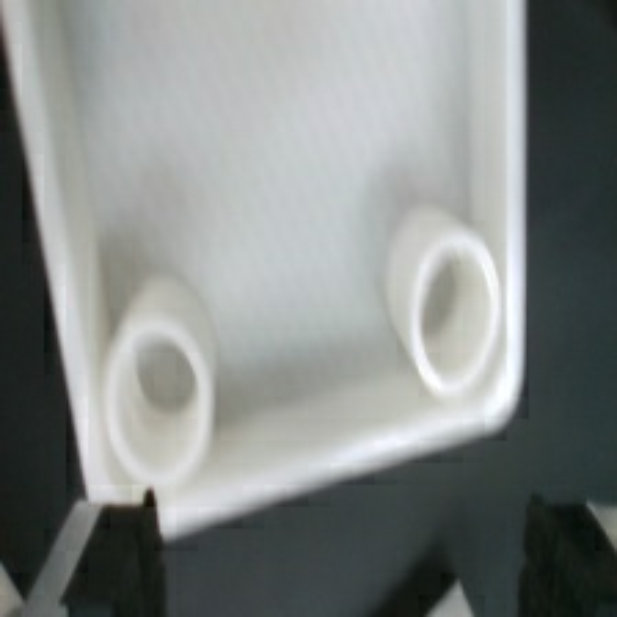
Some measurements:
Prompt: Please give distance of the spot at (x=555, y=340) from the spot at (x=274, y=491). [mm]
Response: 128

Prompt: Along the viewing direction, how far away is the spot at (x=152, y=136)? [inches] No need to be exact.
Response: 6

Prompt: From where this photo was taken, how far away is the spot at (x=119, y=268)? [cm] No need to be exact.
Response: 16

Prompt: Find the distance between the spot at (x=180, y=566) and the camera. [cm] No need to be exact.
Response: 18

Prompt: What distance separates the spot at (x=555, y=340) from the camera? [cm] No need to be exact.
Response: 19

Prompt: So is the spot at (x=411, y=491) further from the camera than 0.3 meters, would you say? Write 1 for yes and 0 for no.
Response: 0

